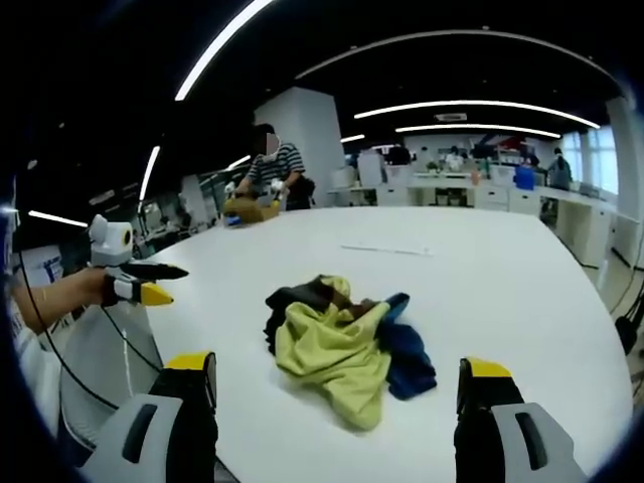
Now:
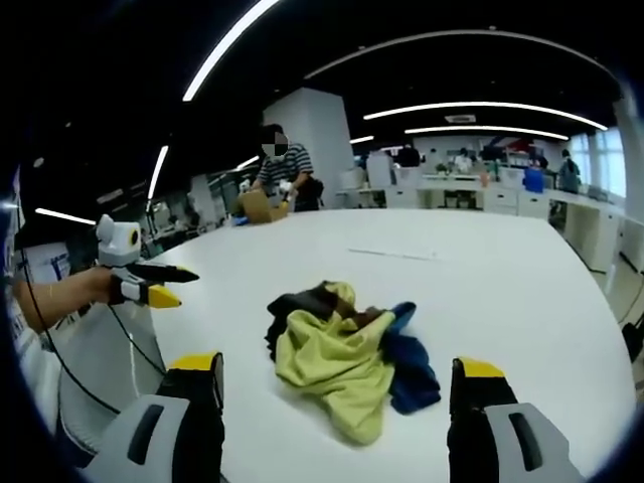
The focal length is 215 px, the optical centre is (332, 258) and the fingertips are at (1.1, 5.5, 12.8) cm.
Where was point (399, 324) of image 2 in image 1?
[394, 313]
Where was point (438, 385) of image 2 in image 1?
[433, 371]
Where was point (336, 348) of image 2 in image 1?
[335, 338]
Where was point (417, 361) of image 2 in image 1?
[413, 349]
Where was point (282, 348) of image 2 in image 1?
[281, 340]
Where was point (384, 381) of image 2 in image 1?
[382, 369]
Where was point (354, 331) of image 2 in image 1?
[350, 322]
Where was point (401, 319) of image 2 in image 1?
[396, 309]
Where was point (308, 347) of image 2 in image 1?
[306, 338]
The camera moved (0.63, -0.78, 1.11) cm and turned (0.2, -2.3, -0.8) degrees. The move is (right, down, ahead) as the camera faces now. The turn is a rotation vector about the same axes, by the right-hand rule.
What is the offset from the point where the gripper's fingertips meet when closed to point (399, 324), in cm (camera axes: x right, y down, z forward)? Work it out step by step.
In image 1: (394, 313)
Lens distortion: small
Corrected for the turn = (394, 313) rotated by (-0.2, 2.3, 0.8) degrees = (403, 315)
Parallax in y = 315 - 324 = -9 px, too small to triangulate
Depth ≈ 26.5 cm
Right of the camera ≈ 8.9 cm
Down from the camera ≈ 8.8 cm
From the fingertips = (right, down, depth) - fingertips = (8.9, 8.8, 26.5) - (1.1, 5.5, 12.8) = (7.8, 3.3, 13.7) cm
Would the fingertips close on that exact spot? no
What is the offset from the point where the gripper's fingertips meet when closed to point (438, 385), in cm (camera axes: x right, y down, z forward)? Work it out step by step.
In image 1: (433, 371)
Lens distortion: too large to triangulate
Depth ≈ 17.6 cm
Right of the camera ≈ 11.1 cm
Down from the camera ≈ 13.4 cm
From the fingertips = (right, down, depth) - fingertips = (11.1, 13.4, 17.6) - (1.1, 5.5, 12.8) = (10.0, 7.9, 4.8) cm
Would the fingertips close on that exact spot? no
